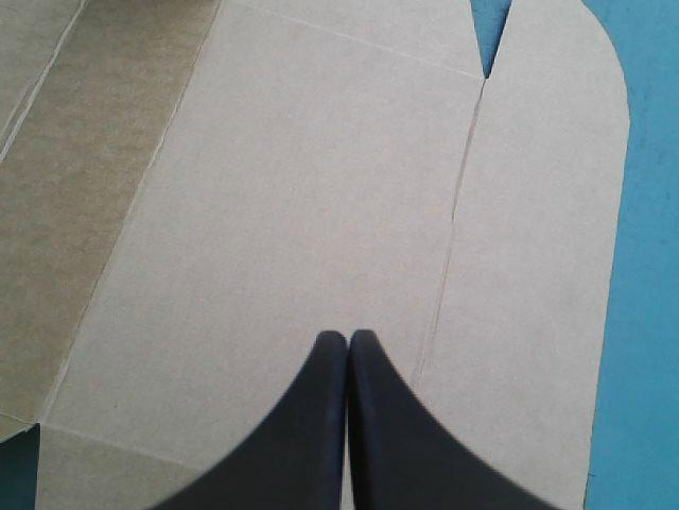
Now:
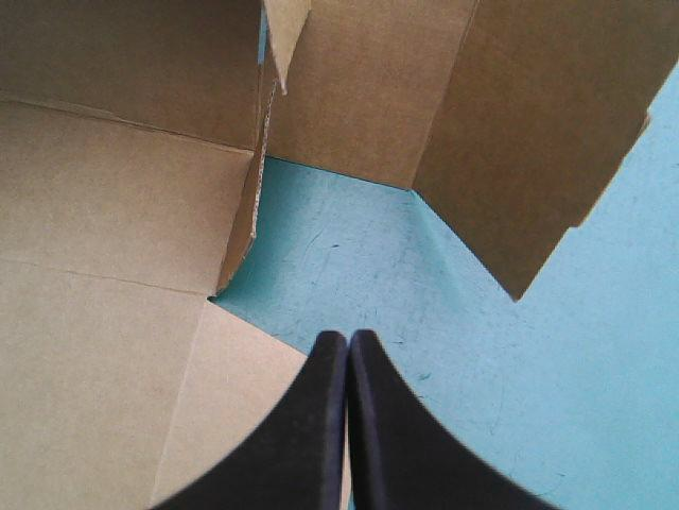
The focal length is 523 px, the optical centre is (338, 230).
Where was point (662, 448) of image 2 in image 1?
out of view
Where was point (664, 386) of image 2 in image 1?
out of view
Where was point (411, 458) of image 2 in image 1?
on the gripper
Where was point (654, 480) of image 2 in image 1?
out of view
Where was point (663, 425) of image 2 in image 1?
out of view
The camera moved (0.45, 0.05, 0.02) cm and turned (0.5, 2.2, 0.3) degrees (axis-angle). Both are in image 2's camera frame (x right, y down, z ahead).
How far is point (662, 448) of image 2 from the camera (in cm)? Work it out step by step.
In image 1: out of view, so can't triangulate
Estimated depth ≈ 29.8 cm
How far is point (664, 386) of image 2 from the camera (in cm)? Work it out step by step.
In image 1: out of view, so can't triangulate
Estimated depth ≈ 31.0 cm
